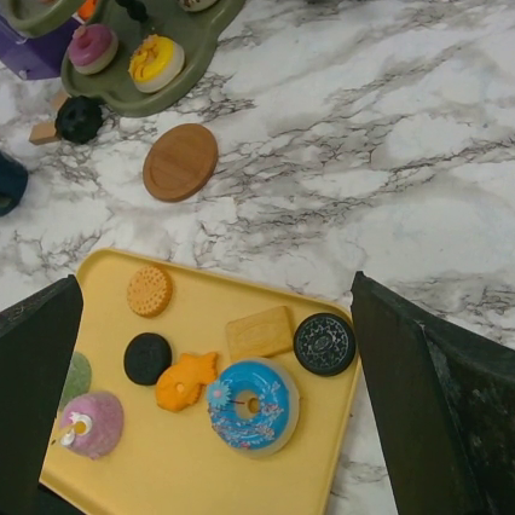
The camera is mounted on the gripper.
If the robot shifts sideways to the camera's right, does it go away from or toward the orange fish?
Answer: Away from.
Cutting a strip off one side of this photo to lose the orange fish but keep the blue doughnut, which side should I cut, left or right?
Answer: Left.
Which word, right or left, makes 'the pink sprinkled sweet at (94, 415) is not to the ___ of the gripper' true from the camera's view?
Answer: Right.
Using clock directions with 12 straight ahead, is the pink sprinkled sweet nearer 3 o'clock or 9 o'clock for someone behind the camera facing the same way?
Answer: 9 o'clock.
